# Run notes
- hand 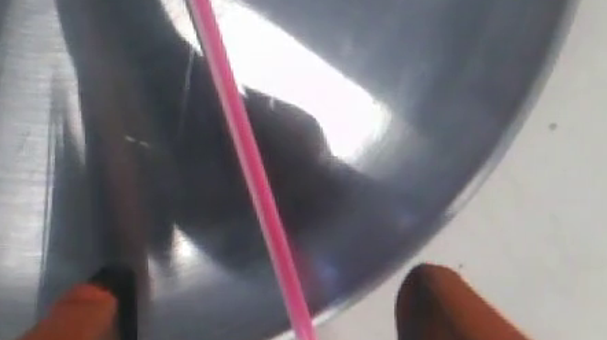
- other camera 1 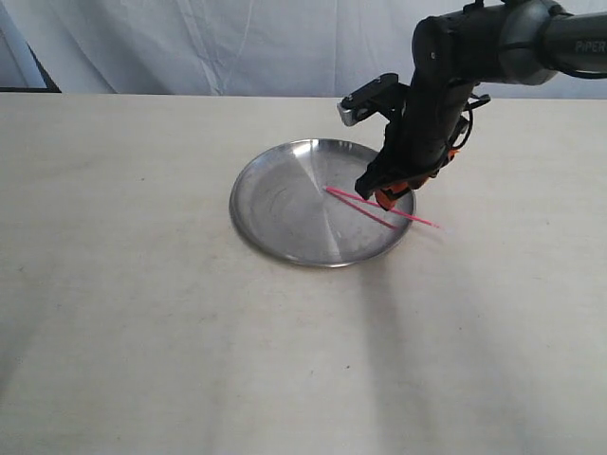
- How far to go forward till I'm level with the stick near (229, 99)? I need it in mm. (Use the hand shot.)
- 61 millimeters
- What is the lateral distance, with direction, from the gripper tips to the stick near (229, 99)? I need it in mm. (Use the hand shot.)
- left 12 millimeters
